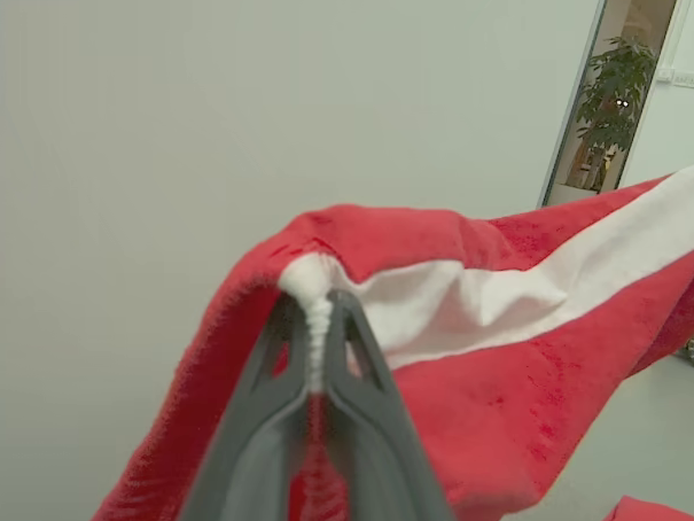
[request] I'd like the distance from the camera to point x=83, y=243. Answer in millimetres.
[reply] 442 millimetres.
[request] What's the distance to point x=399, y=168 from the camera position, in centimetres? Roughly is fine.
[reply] 71 centimetres.
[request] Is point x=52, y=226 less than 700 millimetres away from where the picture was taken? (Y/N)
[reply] Y.
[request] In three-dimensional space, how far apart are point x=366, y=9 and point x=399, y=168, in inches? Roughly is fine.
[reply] 8 inches.
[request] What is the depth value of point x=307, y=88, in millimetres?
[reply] 559 millimetres.
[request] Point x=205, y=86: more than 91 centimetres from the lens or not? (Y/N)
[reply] N.
